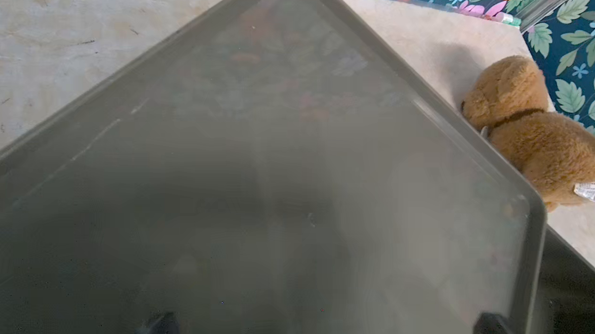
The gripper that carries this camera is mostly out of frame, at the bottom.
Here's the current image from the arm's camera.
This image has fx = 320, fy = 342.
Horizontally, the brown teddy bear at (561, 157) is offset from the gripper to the right.
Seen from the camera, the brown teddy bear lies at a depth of 0.40 metres.
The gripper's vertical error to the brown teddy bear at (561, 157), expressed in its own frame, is 0.10 metres down.
